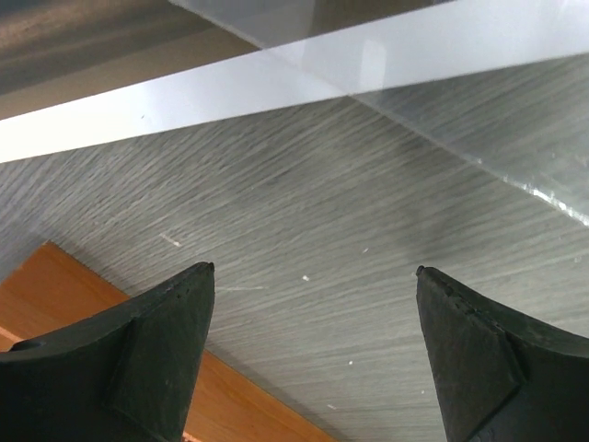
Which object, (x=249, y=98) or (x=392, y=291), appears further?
(x=392, y=291)

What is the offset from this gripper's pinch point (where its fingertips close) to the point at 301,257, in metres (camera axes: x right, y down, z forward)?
(-0.004, -0.003, 0.024)

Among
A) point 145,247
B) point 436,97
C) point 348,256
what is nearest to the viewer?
point 436,97

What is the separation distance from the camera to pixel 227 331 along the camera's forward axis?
0.24 m

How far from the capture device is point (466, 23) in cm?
9.1

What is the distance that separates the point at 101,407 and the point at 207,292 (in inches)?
2.70

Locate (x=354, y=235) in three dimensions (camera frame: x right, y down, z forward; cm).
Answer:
(2.4, 0.6, 15.5)

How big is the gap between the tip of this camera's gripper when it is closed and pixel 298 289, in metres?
0.04

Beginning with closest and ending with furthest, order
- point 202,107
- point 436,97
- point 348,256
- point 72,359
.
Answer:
point 72,359
point 436,97
point 202,107
point 348,256

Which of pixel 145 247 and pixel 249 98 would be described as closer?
pixel 249 98

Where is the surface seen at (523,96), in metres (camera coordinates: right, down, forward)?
(0.061, -0.033, 0.101)

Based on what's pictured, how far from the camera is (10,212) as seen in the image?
0.22 metres

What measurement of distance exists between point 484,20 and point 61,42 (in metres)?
0.12

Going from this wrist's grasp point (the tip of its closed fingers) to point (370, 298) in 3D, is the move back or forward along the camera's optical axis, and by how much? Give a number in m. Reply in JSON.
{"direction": "forward", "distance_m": 0.030}

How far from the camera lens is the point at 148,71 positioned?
0.13 meters

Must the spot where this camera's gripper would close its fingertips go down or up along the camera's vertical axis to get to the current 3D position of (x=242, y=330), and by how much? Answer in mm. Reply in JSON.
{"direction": "down", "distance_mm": 45}

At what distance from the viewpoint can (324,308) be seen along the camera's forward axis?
0.20 metres

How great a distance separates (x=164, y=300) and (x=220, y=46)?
2.83 inches

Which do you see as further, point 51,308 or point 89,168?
point 51,308

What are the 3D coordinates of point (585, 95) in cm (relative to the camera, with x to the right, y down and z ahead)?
(7.4, -3.2, 9.6)

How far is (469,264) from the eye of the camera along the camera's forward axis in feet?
0.48

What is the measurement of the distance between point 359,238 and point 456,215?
0.04m

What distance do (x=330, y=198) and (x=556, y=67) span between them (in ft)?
0.26

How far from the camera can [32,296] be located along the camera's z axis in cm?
21.3

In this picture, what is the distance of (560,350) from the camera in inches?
2.60

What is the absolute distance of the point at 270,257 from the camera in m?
0.18

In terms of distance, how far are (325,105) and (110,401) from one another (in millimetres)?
94
